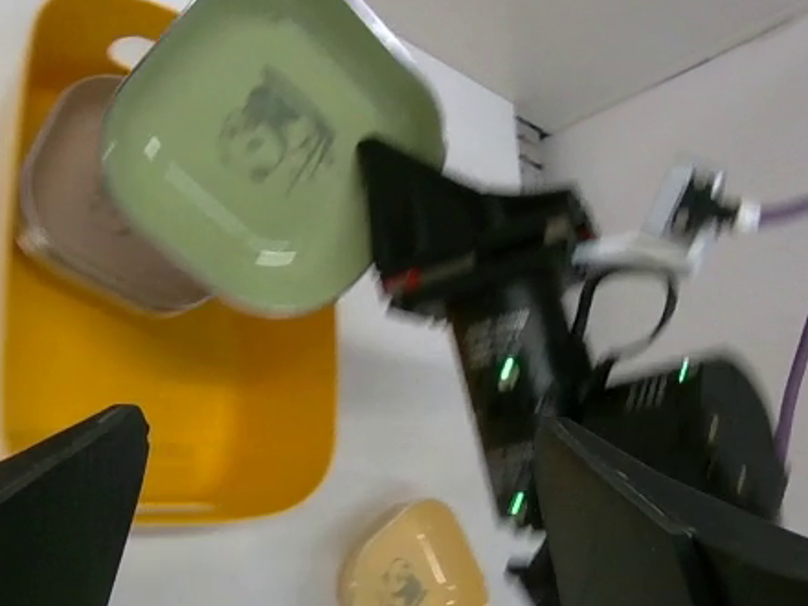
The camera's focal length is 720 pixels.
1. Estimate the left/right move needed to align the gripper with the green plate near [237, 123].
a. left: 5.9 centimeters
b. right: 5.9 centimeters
a
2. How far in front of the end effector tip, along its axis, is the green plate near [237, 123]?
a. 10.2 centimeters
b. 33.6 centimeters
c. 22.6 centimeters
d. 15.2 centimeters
c
